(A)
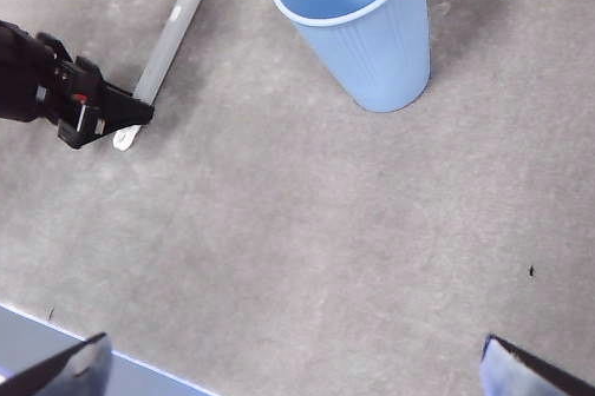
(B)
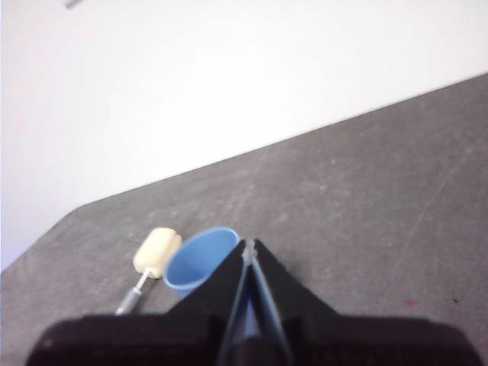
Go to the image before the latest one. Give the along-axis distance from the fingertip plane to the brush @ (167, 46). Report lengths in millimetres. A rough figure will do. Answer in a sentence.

Depth-wise, along the approach, the brush @ (167, 46) lies in front of the fingers by 366mm.

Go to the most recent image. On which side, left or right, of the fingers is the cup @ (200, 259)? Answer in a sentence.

To line up with the cup @ (200, 259), the gripper must shift left.

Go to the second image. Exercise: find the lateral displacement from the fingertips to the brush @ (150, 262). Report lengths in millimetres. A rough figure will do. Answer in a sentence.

Centering the tool tip on the brush @ (150, 262) calls for a sideways translation of 149mm to the left.

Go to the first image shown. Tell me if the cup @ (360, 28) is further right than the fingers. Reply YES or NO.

YES

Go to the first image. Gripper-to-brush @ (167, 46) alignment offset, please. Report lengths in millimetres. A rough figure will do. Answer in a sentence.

Depth aside, aligning with the brush @ (167, 46) needs a move of 111mm to the left and 66mm up.

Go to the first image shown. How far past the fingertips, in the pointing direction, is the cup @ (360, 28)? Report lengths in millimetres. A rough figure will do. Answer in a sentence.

Depth-wise, along the approach, the cup @ (360, 28) lies in front of the fingers by 173mm.

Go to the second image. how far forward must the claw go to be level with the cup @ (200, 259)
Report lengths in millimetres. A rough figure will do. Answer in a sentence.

Moving straight along its axis, the tool tip reaches the level of the cup @ (200, 259) after 199mm.

